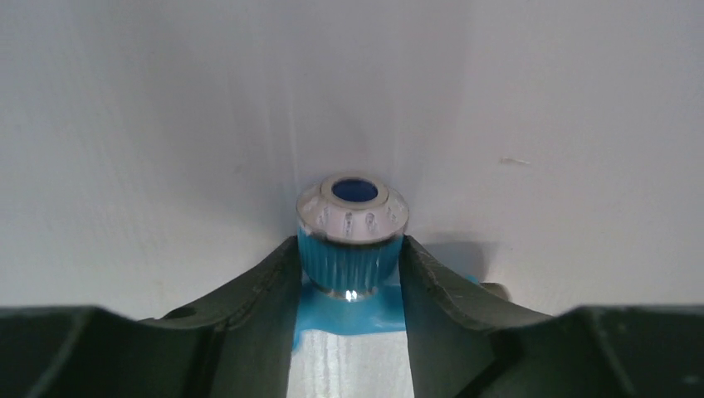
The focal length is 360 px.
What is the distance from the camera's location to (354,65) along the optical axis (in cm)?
12.1

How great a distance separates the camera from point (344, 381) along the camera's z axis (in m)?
0.190

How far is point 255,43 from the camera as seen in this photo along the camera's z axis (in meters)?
0.115

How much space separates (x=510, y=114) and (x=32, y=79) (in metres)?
0.163

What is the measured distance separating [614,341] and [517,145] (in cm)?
11.8

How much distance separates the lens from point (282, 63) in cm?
11.8

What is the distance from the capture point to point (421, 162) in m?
0.138

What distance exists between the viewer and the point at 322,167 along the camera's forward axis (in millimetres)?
135

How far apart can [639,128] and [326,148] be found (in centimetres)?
12.3

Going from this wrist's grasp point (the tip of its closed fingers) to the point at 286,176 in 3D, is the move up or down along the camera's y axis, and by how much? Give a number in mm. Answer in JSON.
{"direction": "up", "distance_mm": 27}

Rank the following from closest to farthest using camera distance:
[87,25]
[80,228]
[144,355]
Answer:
[144,355]
[87,25]
[80,228]

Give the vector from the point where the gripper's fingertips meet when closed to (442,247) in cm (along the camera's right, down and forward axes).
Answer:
(4.0, 0.3, 0.7)

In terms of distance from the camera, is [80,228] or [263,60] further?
[80,228]

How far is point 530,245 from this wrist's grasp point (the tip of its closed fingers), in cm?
8.2

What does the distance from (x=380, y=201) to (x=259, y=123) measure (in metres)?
0.051

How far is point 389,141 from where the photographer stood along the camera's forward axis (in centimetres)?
13.3

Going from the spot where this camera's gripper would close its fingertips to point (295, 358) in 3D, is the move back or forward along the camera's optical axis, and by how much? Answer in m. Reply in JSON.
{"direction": "forward", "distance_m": 0.030}

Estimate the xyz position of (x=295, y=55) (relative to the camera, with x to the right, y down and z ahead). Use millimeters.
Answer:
(-19, -48, 118)

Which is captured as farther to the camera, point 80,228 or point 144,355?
point 80,228

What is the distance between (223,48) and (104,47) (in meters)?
0.037

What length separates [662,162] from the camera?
147mm

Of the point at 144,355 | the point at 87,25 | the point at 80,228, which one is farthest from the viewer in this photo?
the point at 80,228

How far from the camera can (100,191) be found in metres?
0.132

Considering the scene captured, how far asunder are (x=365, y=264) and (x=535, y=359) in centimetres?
8.3

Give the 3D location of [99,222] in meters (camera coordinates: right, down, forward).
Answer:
(-0.099, 0.009, 0.137)

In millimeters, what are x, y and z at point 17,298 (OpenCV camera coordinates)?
(-142, 42, 149)
